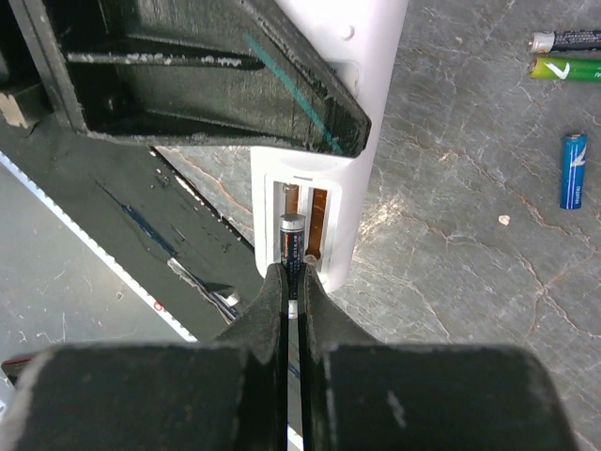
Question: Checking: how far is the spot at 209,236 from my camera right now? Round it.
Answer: 12 in.

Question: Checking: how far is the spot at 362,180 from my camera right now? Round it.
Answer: 5 in.

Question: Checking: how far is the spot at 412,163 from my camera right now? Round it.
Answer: 9 in.

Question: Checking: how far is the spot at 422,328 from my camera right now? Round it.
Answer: 11 in.

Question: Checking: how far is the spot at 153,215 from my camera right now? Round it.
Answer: 12 in.

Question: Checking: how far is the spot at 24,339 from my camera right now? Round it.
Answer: 17 in.

